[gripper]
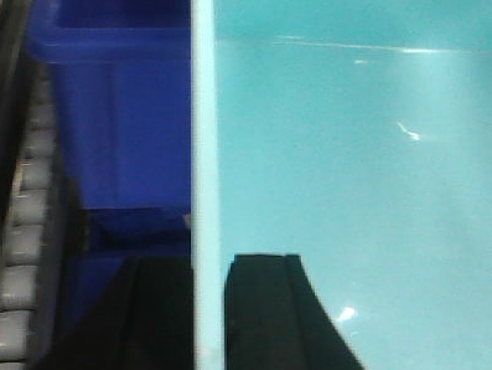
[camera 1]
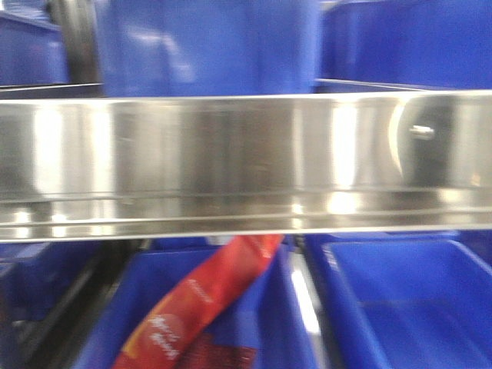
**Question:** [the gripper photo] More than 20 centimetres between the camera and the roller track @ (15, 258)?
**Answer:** Yes.

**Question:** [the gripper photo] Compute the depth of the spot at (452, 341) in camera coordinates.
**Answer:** 21.4 centimetres.

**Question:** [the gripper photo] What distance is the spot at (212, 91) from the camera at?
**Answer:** 12.6 centimetres.

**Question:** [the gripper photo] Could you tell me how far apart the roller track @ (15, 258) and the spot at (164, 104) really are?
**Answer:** 18.3 centimetres.

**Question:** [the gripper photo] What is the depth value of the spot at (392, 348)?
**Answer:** 21.2 centimetres.

